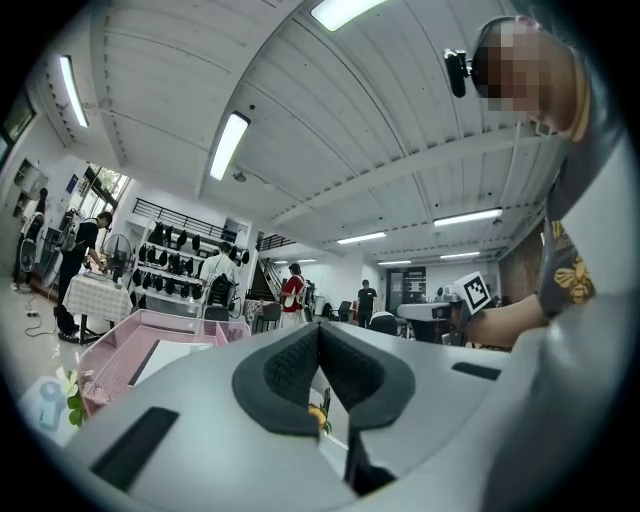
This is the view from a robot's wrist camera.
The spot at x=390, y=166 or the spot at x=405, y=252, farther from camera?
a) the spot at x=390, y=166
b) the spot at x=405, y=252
b) the spot at x=405, y=252
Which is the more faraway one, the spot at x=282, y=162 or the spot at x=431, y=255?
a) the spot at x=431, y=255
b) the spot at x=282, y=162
a) the spot at x=431, y=255
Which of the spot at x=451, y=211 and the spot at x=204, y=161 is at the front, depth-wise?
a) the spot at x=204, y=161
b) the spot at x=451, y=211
a) the spot at x=204, y=161
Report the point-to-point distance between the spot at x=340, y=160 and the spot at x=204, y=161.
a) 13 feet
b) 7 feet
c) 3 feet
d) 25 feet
b) 7 feet
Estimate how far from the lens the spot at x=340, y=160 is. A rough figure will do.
6 feet
